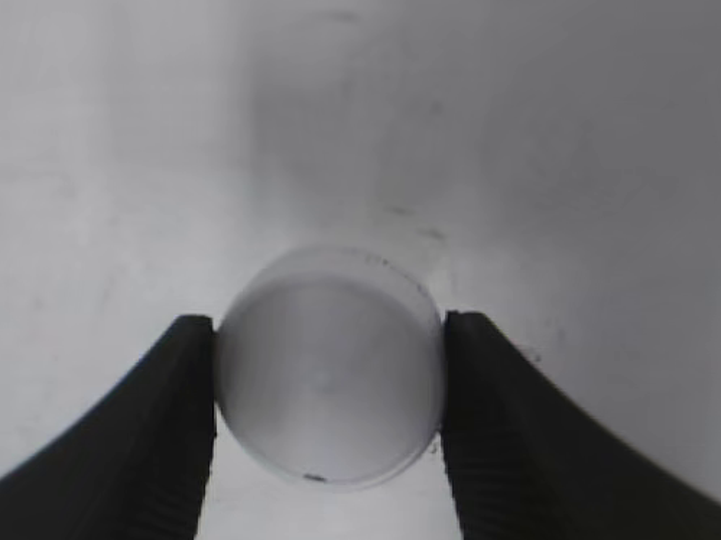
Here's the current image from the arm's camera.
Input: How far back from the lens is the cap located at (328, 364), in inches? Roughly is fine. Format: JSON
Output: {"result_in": 4}
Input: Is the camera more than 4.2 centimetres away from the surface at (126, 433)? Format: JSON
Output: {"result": true}
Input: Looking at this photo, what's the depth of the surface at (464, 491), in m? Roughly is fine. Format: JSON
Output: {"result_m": 0.11}
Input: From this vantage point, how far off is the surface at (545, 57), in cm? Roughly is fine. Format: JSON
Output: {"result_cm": 13}
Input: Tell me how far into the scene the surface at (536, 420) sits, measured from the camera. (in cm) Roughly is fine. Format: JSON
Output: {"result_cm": 9}
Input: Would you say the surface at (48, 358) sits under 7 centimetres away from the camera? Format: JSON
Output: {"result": false}
